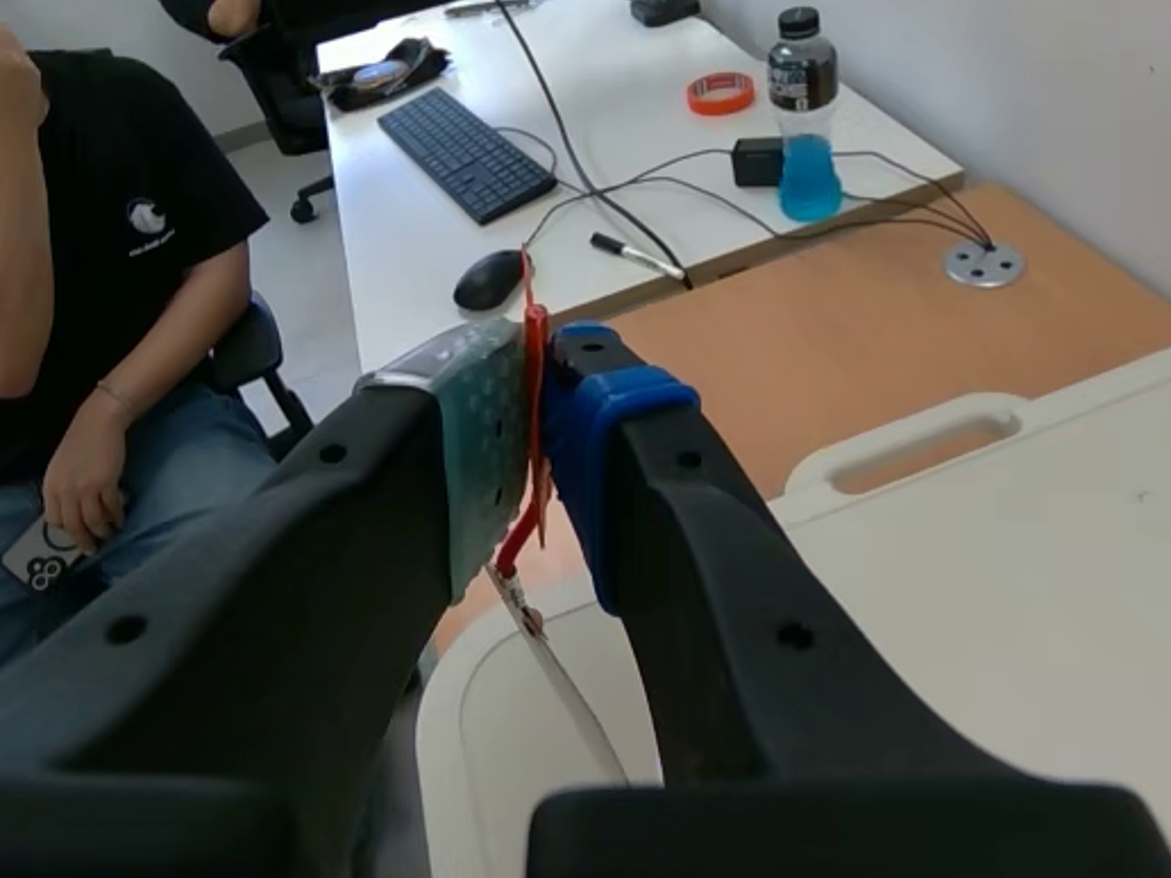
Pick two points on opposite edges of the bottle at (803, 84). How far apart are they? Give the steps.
Actual size ≈ 22.7 cm
Edge pixels: (802, 7), (807, 221)
Apparent size = √((807 - 802)² + (221 - 7)²) = 214 px
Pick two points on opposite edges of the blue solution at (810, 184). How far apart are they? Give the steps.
Actual size ≈ 9.4 cm
Edge pixels: (810, 134), (810, 221)
Apparent size = 221 - 134 = 87 px
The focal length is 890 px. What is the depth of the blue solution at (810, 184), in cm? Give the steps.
Depth = focal length × actual size / apparent size = 890 × 9.4 / 87 = 96.2 cm
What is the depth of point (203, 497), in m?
1.035
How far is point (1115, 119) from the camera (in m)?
0.784
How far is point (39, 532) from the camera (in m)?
1.004
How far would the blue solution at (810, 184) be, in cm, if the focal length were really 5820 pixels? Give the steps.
Depth = focal length × actual size / apparent size = 5820 × 9.4 / 87 = 628.8 cm
